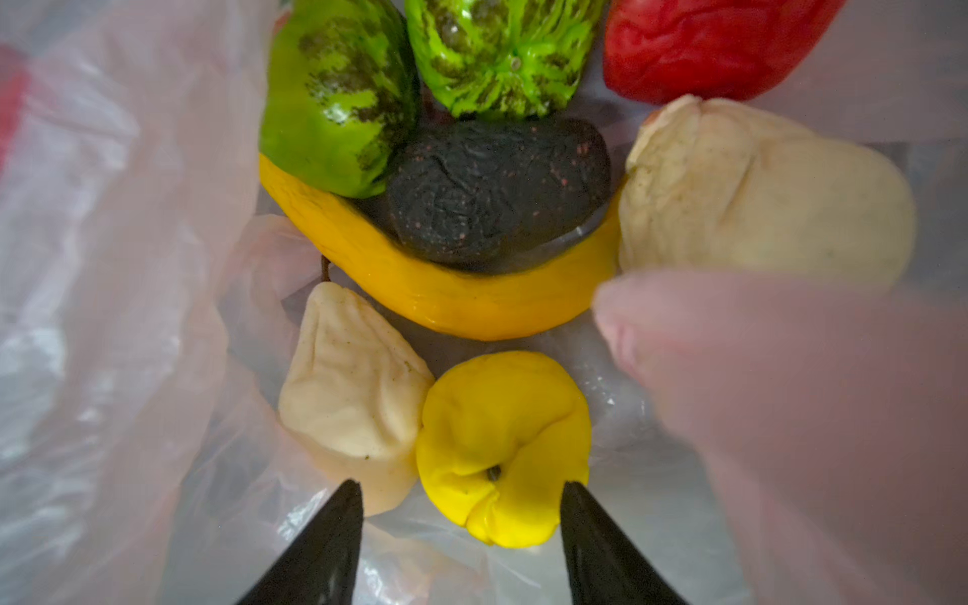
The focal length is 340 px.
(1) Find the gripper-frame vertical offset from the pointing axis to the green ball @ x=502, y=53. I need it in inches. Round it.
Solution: up 4 in
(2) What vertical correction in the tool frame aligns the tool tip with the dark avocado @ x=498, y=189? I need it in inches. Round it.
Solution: up 3 in
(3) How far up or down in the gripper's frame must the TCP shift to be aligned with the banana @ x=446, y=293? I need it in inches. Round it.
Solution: up 1 in
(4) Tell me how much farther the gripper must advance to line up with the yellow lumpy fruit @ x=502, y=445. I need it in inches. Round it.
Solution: about 1 in
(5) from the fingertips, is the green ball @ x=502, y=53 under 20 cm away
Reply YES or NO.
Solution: YES
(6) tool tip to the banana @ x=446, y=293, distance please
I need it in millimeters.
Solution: about 72 mm
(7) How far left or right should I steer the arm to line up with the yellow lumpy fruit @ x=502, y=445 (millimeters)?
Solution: right 11 mm
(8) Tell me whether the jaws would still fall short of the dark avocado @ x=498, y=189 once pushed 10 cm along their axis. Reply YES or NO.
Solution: NO
